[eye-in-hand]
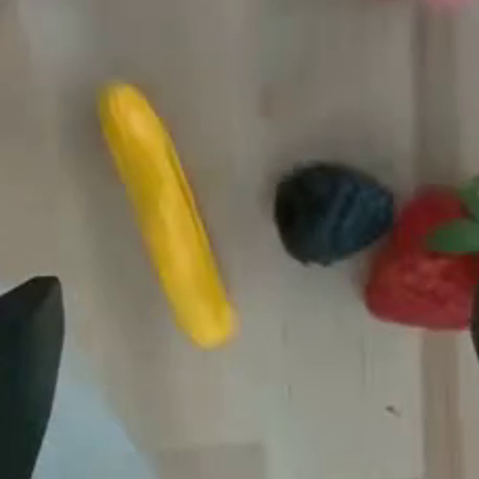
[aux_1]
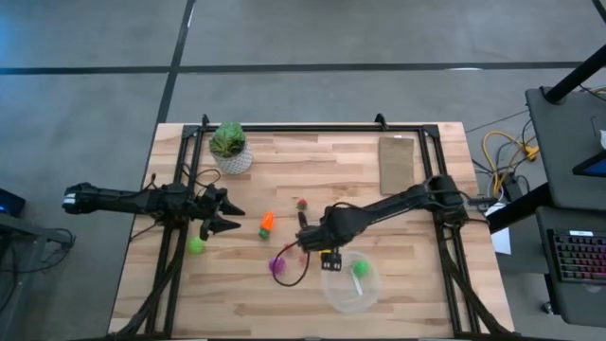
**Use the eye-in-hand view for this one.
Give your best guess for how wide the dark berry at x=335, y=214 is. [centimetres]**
2.8

